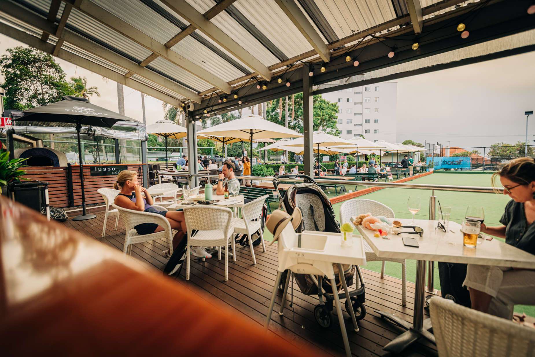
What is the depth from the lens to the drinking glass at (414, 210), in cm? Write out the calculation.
Edges: (412, 196), (412, 223)
Actual span across the line of sight ≈ 24.9 cm
Span in pixels = 223 - 196 = 27 px
Focal length ≈ 230 px
Distance from the camera = focal length × actual span / span in pixels = 230 × 24.9 / 27 = 212.1 cm
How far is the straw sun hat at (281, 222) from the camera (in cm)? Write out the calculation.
Edges: (298, 207), (269, 244)
Actual span across the line of sight ≈ 34.8 cm
Span in pixels = √((298 - 269)² + (244 - 207)²) = 47 px
Distance from the camera = focal length × actual span / span in pixels = 230 × 34.8 / 47 = 170.3 cm
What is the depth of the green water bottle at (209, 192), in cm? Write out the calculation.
Edges: (208, 183), (208, 200)
Actual span across the line of sight ≈ 24.6 cm
Span in pixels = 200 - 183 = 17 px
Distance from the camera = focal length × actual span / span in pixels = 230 × 24.6 / 17 = 332.8 cm
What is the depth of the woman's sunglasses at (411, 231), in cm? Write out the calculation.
Edges: (396, 228), (423, 231)
Actual span across the line of sight ≈ 22.2 cm
Span in pixels = √((423 - 396)² + (231 - 228)²) = 27 px
Distance from the camera = focal length × actual span / span in pixels = 230 × 22.2 / 27 = 189.1 cm
